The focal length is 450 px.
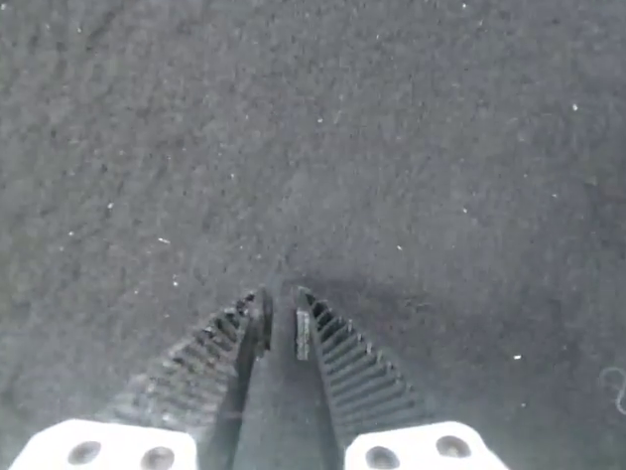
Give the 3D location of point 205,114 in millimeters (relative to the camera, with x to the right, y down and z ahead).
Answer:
(-33, -37, 138)

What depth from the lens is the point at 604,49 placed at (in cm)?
14.9

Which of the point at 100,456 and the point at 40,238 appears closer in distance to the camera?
the point at 100,456

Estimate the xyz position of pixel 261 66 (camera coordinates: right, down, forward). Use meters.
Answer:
(-0.016, -0.052, 0.138)

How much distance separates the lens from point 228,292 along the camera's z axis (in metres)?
0.138

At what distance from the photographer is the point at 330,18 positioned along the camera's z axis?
0.139m

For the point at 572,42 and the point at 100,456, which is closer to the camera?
the point at 100,456

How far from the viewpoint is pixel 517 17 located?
0.147m

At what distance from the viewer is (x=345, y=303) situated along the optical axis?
0.461ft

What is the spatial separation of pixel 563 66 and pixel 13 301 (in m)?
0.190

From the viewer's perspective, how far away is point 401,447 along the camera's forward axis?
0.075 meters

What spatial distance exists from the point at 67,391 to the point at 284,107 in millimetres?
108

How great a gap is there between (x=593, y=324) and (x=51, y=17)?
195 millimetres

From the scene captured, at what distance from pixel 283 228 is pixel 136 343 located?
57mm

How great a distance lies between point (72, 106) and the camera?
13.7cm

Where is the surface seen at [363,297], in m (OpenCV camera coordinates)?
(0.016, 0.019, 0.141)

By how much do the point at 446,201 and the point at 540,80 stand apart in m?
0.052

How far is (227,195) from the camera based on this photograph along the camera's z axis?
0.138 metres

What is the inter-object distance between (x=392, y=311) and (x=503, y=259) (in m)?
0.038

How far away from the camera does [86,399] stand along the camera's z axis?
5.38 inches

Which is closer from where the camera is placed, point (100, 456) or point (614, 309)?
point (100, 456)
